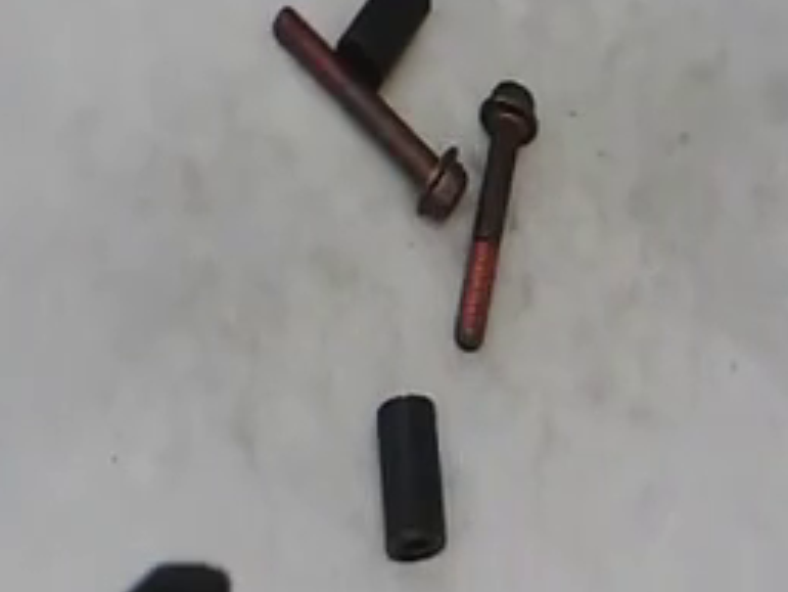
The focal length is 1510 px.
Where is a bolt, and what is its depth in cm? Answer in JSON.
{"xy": [430, 167], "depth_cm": 41.3}
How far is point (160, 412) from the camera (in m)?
0.373
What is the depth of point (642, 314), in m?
0.441
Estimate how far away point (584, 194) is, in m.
0.449
